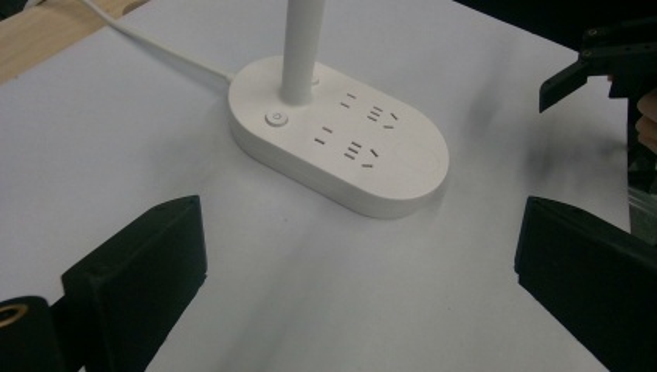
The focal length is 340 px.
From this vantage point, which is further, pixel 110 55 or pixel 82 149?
pixel 110 55

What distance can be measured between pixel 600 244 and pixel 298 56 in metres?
0.196

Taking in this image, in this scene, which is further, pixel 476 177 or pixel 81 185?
pixel 476 177

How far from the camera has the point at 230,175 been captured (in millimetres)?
251

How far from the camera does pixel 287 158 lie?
9.47 inches

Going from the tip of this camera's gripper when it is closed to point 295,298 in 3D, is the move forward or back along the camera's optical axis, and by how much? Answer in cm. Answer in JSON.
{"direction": "forward", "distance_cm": 10.0}

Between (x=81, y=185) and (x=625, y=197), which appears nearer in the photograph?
(x=81, y=185)

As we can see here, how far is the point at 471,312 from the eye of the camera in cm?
22.8

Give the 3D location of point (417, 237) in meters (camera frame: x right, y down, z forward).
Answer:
(0.066, 0.038, 0.251)

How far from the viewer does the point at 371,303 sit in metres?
0.220

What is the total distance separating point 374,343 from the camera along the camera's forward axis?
0.208m

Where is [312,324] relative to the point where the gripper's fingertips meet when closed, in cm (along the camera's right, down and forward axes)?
(-2.0, 7.8, 9.4)

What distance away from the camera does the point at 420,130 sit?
266mm

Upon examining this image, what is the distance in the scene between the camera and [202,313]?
0.201 metres

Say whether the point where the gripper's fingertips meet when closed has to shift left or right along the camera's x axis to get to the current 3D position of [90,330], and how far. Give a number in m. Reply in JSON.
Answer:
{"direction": "left", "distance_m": 0.050}

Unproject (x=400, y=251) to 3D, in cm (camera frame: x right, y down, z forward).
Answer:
(5.2, 4.7, 24.3)

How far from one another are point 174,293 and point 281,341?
0.142 m

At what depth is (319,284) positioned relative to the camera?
0.221 metres

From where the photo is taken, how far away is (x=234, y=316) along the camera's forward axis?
0.203 metres

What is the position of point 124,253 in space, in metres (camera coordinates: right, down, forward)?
(-0.038, 0.013, 0.063)

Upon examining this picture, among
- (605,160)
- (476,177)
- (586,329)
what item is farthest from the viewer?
(605,160)

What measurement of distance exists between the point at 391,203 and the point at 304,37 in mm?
122

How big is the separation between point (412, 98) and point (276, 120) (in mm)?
152

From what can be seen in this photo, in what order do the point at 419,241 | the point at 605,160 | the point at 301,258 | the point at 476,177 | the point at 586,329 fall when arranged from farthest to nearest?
1. the point at 605,160
2. the point at 476,177
3. the point at 419,241
4. the point at 301,258
5. the point at 586,329

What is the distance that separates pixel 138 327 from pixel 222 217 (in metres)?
0.173

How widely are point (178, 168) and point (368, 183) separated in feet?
0.457

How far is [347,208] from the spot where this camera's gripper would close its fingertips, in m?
0.139
